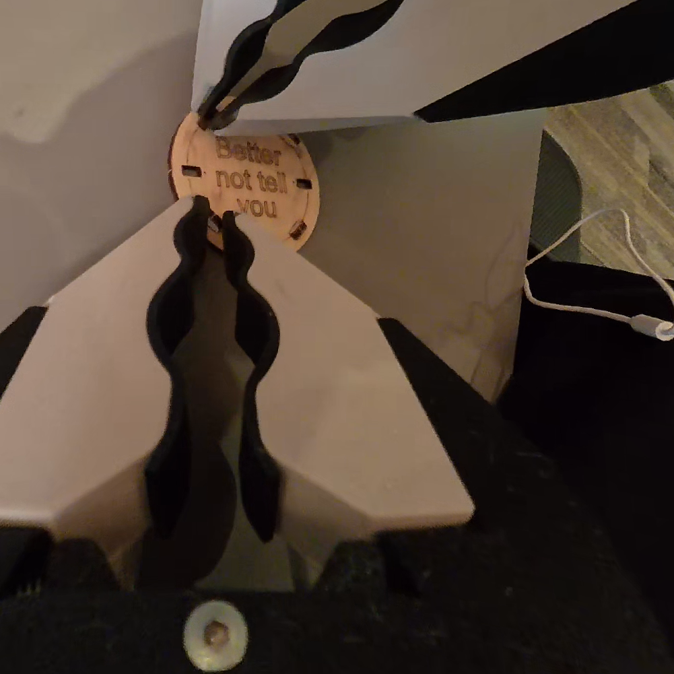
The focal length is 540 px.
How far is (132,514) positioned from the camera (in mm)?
68

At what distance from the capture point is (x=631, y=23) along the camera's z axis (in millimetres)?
86

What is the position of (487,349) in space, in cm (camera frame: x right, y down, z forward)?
(5.4, 0.3, 23.1)

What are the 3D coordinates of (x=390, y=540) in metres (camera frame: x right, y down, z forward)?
(0.005, 0.023, 0.069)

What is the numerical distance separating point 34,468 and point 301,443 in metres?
0.04

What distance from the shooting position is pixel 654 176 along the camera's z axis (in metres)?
2.41

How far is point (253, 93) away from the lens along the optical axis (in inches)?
4.94

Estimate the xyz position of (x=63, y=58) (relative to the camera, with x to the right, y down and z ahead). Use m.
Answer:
(-0.073, -0.073, 0.124)

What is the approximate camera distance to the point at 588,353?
0.23m

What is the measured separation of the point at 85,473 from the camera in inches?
2.61

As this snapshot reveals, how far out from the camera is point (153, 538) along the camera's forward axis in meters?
0.13

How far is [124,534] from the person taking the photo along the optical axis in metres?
0.07

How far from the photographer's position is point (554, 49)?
0.303 feet
